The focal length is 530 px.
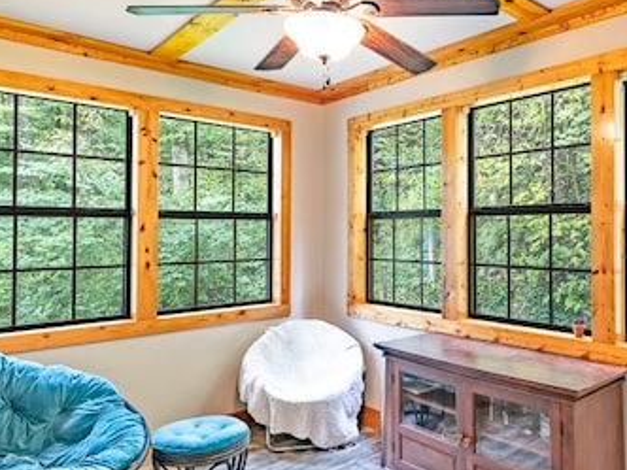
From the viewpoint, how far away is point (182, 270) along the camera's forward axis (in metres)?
4.18

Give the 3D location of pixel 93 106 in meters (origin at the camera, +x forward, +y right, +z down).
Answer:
(3.83, -1.40, -0.86)

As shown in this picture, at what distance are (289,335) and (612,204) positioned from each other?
8.65ft

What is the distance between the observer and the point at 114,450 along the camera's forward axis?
2530 millimetres

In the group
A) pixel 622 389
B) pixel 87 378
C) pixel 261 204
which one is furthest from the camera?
pixel 261 204

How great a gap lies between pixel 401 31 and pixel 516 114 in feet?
2.90

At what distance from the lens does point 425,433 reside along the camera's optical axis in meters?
2.96

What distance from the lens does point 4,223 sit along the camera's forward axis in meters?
3.64

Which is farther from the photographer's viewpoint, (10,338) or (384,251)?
(384,251)

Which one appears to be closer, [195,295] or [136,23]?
[136,23]

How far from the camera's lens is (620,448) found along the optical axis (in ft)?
7.96

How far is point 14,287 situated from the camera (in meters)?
3.63

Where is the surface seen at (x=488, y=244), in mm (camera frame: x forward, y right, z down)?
(3320, 1158, 63)

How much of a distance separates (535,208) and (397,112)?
1.40 m

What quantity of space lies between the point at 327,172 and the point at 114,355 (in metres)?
2.14

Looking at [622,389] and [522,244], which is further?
[522,244]

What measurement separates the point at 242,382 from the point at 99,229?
144cm

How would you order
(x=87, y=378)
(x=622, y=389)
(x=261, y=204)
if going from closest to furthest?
(x=622, y=389) < (x=87, y=378) < (x=261, y=204)

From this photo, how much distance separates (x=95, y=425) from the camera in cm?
282

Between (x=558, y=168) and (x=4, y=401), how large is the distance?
3.18 m

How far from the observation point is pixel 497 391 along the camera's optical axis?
8.23ft

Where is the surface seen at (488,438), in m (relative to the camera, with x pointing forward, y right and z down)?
(2.60, 0.90, 1.05)

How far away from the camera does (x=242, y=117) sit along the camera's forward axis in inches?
170
